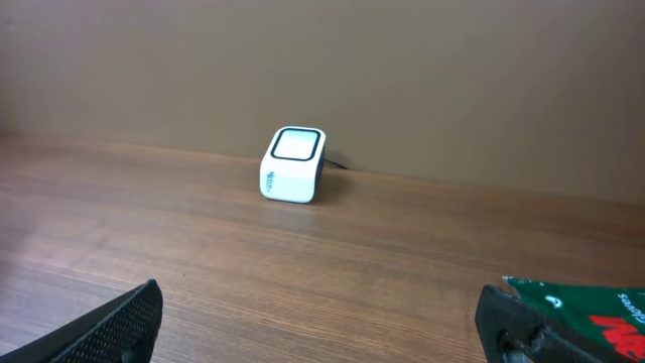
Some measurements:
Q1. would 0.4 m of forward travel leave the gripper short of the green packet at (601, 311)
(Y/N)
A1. N

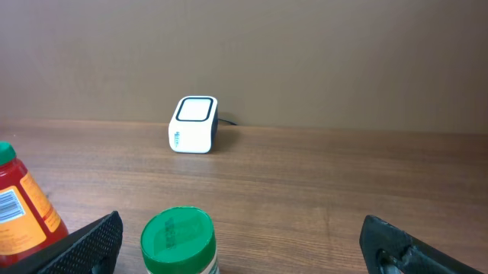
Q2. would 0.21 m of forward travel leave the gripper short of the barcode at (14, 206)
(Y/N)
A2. N

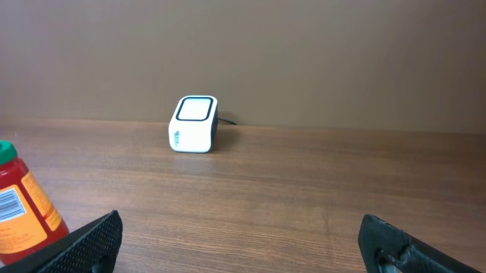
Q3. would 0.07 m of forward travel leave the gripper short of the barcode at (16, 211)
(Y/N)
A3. Y

